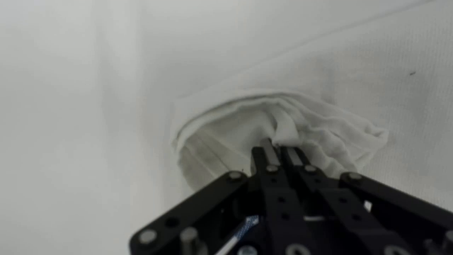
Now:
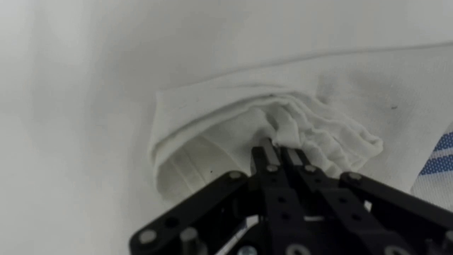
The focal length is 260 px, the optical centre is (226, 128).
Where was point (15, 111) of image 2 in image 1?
hidden
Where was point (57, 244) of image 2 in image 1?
out of view
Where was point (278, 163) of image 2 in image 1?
on the gripper
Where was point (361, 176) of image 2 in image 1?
on the gripper
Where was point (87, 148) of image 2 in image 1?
hidden
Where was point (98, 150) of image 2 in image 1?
hidden
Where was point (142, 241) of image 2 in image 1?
on the gripper
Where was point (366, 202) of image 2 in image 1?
on the gripper
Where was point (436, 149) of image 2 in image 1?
out of view
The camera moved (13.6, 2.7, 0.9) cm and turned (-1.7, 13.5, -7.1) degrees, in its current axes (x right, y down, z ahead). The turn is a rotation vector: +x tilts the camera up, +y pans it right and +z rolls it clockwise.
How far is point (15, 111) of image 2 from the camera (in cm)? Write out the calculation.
Same point in image 1: hidden, so can't triangulate
Depth by eye ≈ 18.6 cm
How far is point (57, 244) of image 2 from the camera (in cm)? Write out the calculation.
Same point in image 1: out of view, so can't triangulate
Depth by eye ≈ 23.2 cm
